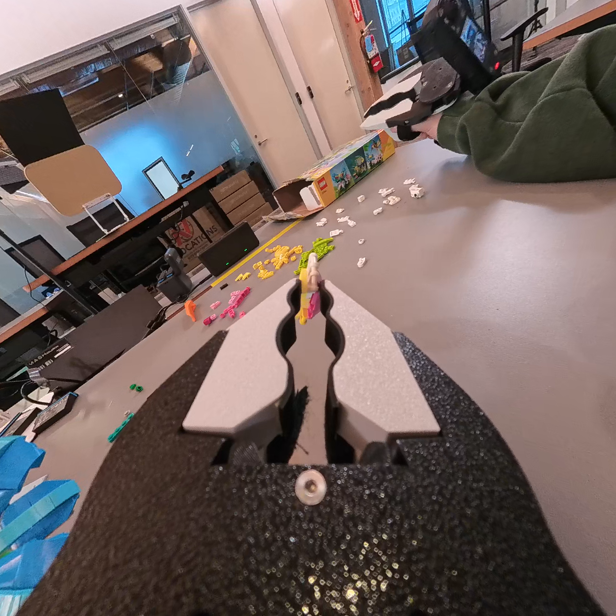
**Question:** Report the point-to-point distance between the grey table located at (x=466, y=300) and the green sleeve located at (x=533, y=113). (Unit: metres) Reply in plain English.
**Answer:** Straight-line distance, the grey table located at (x=466, y=300) to the green sleeve located at (x=533, y=113): 0.225 m.

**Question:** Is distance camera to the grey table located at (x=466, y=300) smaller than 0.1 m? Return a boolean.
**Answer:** False

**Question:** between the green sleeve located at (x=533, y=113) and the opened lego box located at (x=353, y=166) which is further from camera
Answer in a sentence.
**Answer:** Comparing how far the green sleeve located at (x=533, y=113) and the opened lego box located at (x=353, y=166) are from the camera, the farther is the opened lego box.

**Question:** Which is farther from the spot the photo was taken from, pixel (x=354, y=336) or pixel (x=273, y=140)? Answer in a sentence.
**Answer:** Between pixel (x=354, y=336) and pixel (x=273, y=140), the greater distance from the camera belongs to pixel (x=273, y=140).

